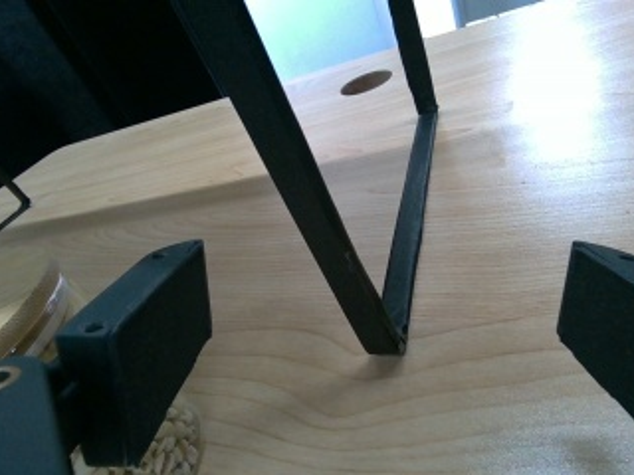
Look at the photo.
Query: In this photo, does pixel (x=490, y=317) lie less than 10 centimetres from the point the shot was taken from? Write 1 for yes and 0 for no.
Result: 0
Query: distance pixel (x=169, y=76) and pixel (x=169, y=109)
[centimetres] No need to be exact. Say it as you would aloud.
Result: thirteen centimetres
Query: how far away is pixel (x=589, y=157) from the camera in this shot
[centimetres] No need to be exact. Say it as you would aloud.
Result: twenty centimetres
